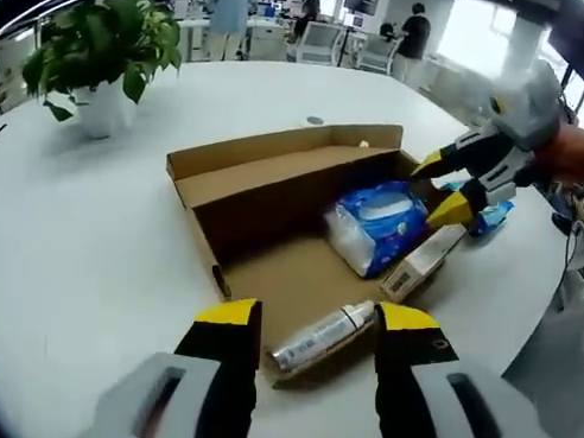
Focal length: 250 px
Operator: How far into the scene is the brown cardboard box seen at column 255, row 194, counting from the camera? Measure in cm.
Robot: About 23.0cm.
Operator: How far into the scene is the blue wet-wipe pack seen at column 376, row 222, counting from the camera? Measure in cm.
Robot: About 27.2cm.
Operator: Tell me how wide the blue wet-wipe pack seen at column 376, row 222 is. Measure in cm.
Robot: Roughly 9.6cm.
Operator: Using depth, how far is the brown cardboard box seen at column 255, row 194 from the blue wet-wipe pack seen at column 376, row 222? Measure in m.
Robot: Best guess: 0.135m.
